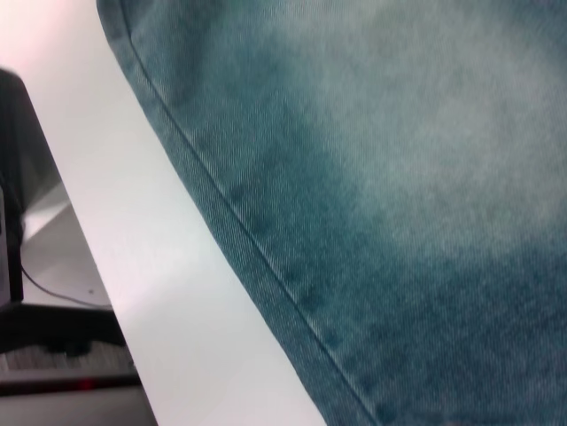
What depth does the camera see the spot at column 318, row 355 at?
[A] 9.0 inches [B] 16.4 inches [C] 4.9 inches [D] 2.7 inches
Answer:
A
The spot at column 390, row 295 — depth?
[A] 5.2 inches [B] 8.6 inches [C] 3.1 inches
Answer:
B
Say whether the spot at column 377, row 60 is located less than 7 inches from the camera that shot this.
[A] Yes [B] No
Answer:
B
which is deeper the spot at column 3, row 305 or the spot at column 230, row 224
[A] the spot at column 3, row 305 [B] the spot at column 230, row 224
Answer:
A
Can you tell how far the spot at column 169, row 114 is from the camera?
[A] 11.7 inches [B] 6.9 inches
Answer:
A
What is the distance between the camera and the spot at column 267, row 145?
[A] 6.1 inches [B] 10.3 inches
Answer:
B
